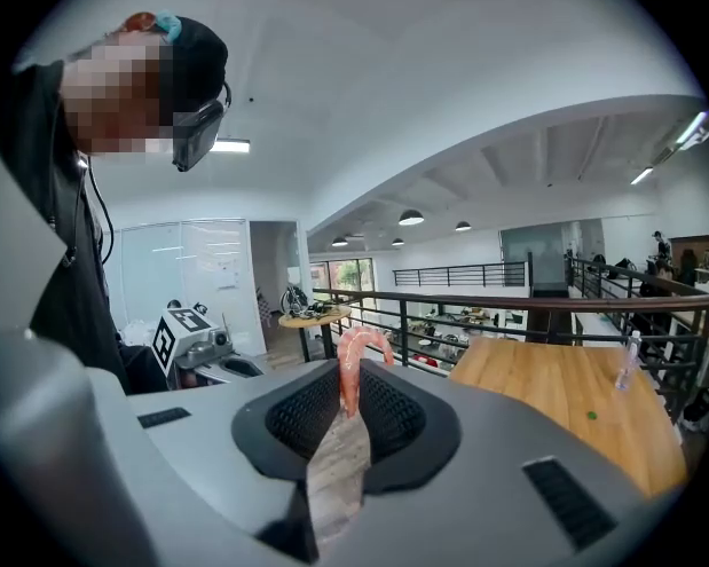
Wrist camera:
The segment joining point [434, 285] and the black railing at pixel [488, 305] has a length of 612.6 centimetres.
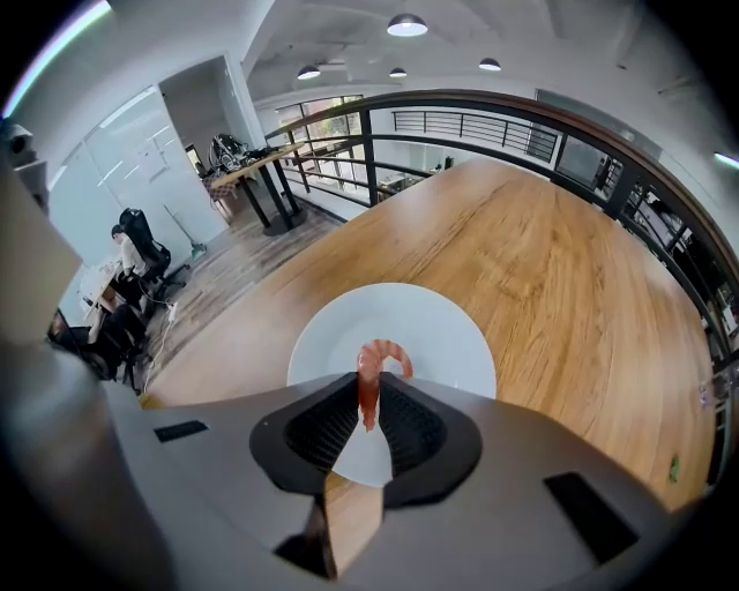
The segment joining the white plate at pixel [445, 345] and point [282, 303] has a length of 17.7 centimetres.
